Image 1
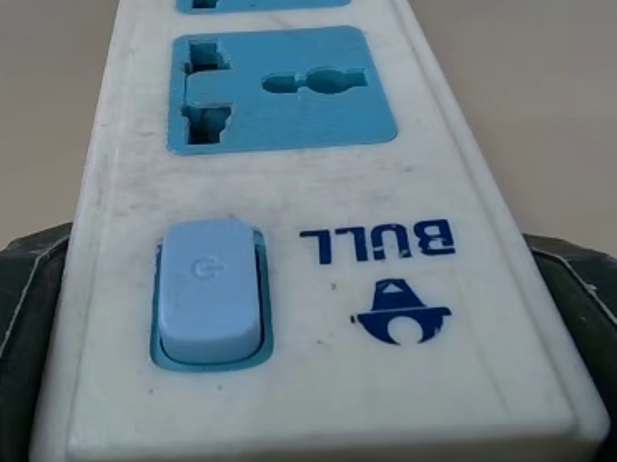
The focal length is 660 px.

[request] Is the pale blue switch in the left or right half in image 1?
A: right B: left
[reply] B: left
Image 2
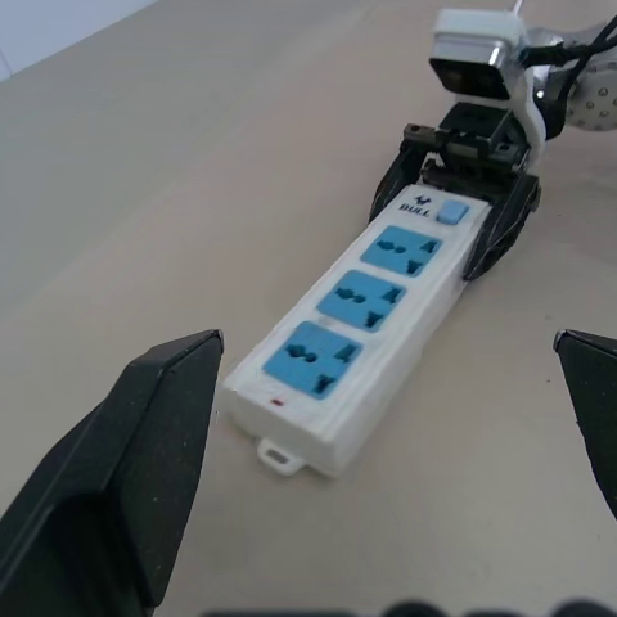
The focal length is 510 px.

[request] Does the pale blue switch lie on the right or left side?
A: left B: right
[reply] B: right
